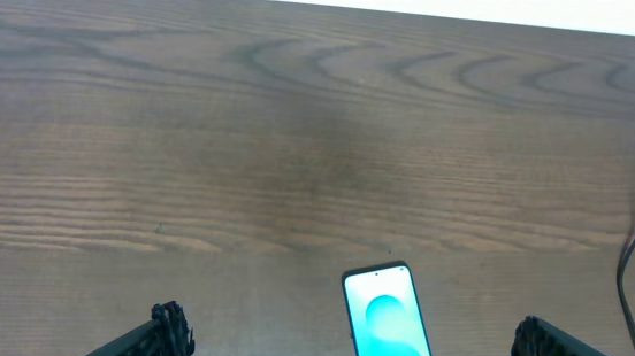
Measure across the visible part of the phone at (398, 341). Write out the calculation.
True span ≈ 7.4 cm
Edges: (356, 349), (426, 336)
Span in the image = √((426 − 356)² + (349 − 336)²) = 71 px
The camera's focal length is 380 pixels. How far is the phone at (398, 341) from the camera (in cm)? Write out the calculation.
Distance = focal length × true span ÷ span in the image = 380 × 7.4 ÷ 71 = 39.6 cm
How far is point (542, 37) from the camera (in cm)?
56.5
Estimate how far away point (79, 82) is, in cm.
43.2
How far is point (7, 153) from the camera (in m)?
0.393
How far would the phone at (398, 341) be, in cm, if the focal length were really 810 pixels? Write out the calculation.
Distance = focal length × true span ÷ span in the image = 810 × 7.4 ÷ 71 = 84.4 cm
